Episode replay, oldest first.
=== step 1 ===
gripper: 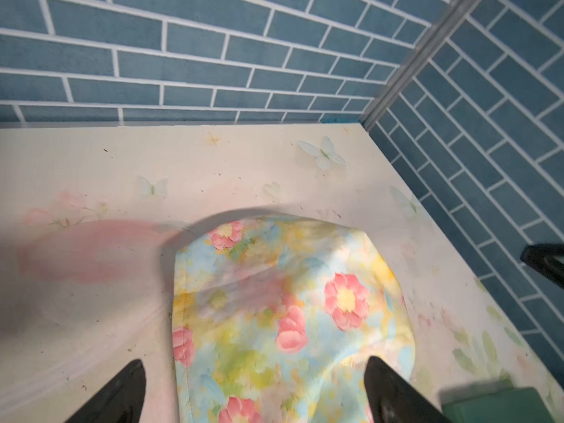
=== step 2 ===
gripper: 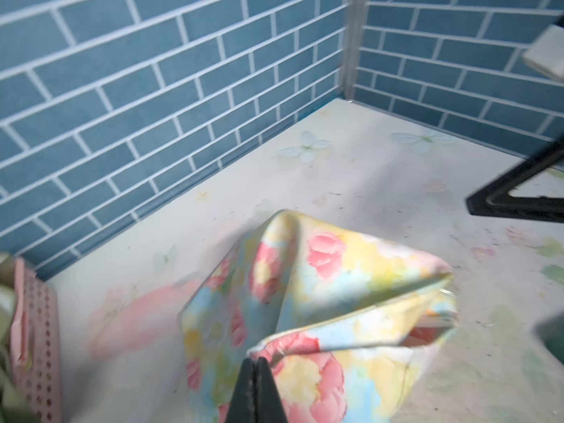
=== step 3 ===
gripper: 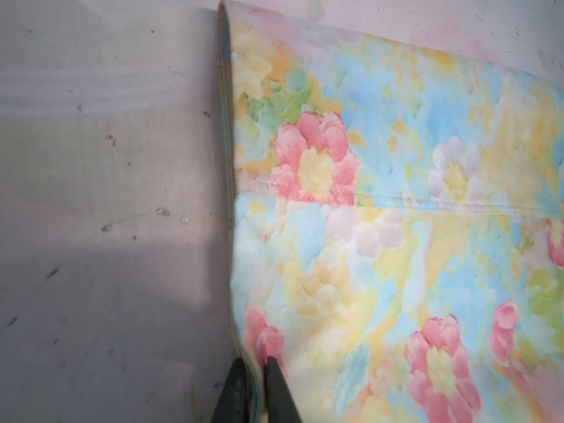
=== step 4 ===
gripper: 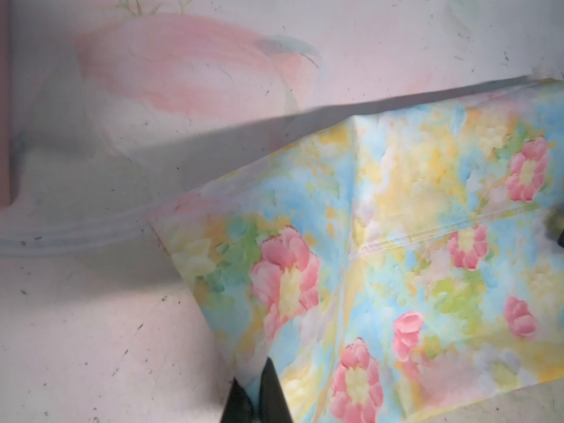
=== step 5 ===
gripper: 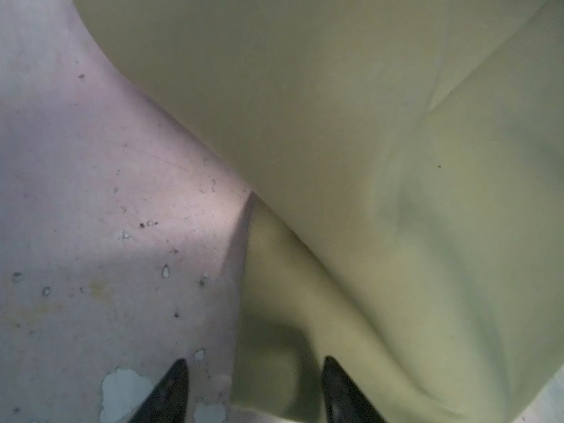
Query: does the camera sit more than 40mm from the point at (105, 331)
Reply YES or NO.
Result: YES.
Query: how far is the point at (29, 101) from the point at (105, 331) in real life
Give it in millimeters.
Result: 87mm.
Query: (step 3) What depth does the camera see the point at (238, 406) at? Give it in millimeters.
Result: 64mm.
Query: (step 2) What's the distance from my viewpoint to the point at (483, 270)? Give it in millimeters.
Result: 352mm.
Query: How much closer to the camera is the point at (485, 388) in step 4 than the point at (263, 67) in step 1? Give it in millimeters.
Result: 260mm.
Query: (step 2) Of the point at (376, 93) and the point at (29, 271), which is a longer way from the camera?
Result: The point at (376, 93).
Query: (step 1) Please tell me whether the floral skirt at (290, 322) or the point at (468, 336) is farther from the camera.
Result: The point at (468, 336).
